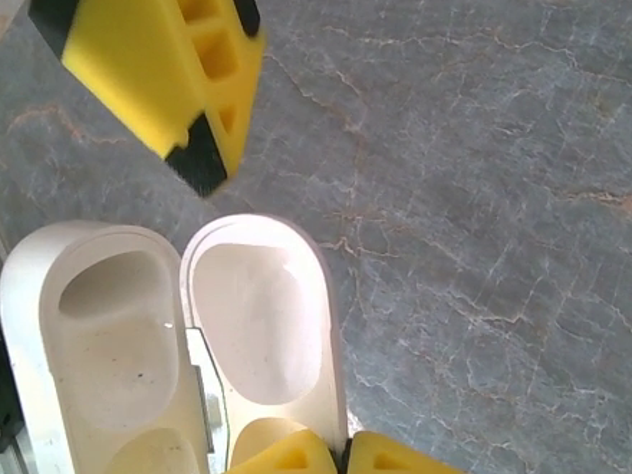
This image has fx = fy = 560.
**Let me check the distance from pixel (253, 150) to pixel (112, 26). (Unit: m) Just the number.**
0.242

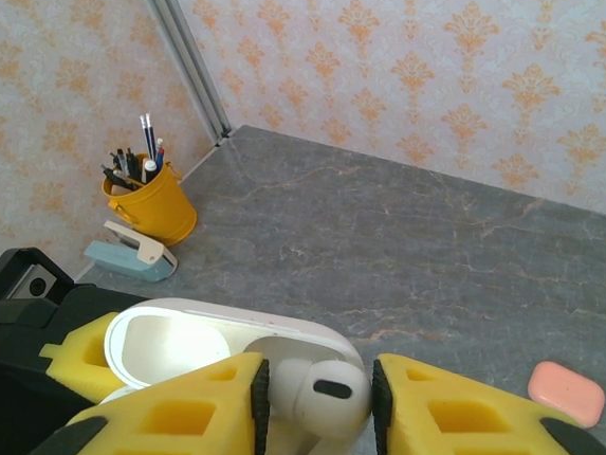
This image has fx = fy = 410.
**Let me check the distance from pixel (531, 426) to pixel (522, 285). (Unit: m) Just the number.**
0.467

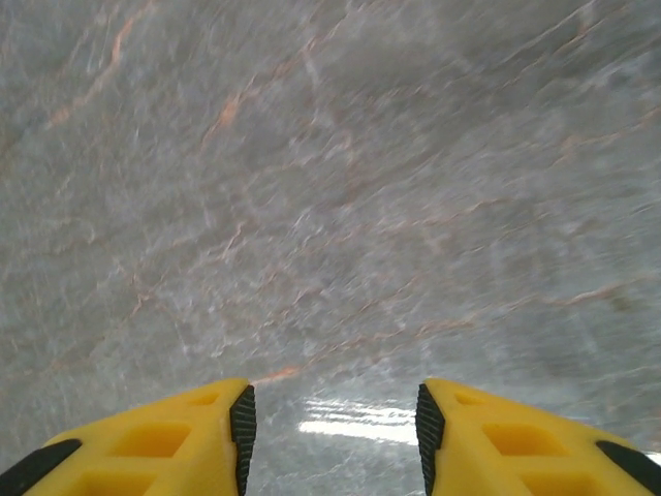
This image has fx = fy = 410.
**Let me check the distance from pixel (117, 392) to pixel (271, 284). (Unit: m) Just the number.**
0.173

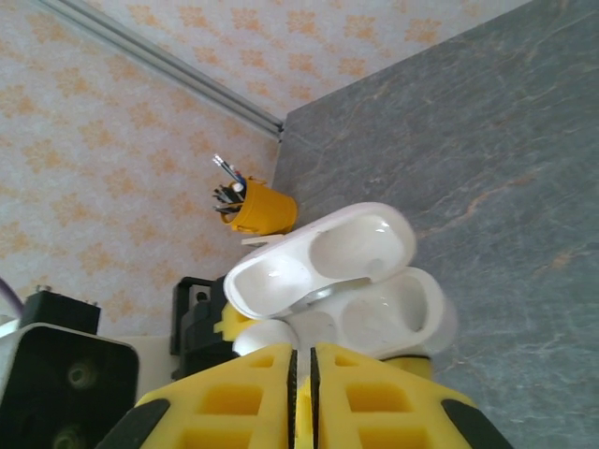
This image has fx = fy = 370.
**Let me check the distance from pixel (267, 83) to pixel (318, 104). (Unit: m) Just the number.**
0.115

